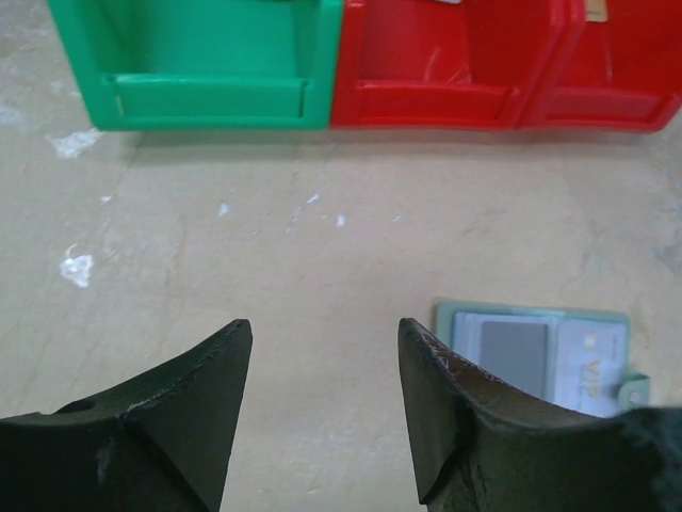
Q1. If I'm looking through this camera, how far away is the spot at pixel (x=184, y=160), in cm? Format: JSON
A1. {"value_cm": 24.1}

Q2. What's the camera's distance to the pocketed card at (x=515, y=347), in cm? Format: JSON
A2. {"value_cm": 27.9}

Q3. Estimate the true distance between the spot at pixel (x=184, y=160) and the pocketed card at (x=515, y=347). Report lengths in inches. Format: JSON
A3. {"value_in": 9.5}

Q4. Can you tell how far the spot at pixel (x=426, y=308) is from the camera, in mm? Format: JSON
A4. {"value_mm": 273}

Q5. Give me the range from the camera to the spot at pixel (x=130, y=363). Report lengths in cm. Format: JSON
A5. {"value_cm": 22.9}

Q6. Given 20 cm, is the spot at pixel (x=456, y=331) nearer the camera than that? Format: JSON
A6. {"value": false}

